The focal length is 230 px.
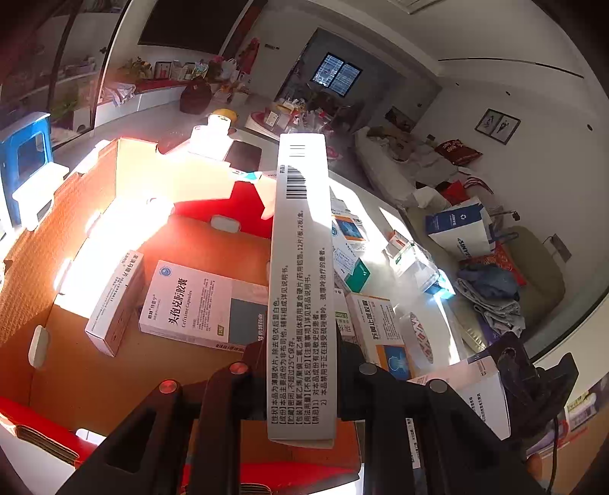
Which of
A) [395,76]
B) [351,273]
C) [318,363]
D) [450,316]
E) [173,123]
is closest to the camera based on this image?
[318,363]

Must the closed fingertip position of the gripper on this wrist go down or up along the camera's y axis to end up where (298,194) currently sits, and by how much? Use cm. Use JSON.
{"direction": "up", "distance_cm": 6.3}

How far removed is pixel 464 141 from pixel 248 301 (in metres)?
3.438

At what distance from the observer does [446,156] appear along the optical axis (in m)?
2.264

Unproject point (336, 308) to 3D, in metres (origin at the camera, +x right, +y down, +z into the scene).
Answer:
(0.045, 0.057, 0.288)

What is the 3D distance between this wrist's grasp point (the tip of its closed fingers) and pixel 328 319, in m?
0.058

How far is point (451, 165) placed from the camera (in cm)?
212.3

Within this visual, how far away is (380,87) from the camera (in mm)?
4333

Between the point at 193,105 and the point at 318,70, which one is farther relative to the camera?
the point at 318,70

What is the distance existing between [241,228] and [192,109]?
99.88 inches

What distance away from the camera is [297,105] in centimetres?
167.9

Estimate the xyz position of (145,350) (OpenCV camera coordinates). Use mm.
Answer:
(-134, 76, 160)

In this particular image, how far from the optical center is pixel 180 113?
1840 millimetres

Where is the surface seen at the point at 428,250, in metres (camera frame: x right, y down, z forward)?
(0.631, -0.062, 1.039)

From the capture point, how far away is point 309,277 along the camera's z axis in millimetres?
81

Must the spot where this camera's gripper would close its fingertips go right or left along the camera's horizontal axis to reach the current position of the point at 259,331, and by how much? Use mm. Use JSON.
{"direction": "left", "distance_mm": 38}

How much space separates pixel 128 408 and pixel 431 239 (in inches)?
50.94

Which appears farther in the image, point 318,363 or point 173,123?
point 173,123

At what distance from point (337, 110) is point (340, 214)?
6.011 meters

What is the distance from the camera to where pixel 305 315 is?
0.248ft

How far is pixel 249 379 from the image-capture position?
0.239ft

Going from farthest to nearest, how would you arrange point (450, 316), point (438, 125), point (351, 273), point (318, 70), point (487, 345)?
point (318, 70) → point (438, 125) → point (487, 345) → point (450, 316) → point (351, 273)

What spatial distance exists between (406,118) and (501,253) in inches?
176.82

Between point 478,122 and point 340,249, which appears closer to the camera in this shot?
point 340,249

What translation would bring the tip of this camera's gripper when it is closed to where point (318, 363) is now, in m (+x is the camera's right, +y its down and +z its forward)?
(0.006, -0.003, -0.062)

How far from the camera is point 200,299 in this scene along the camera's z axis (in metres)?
0.196

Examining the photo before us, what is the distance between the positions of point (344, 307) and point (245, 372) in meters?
0.236
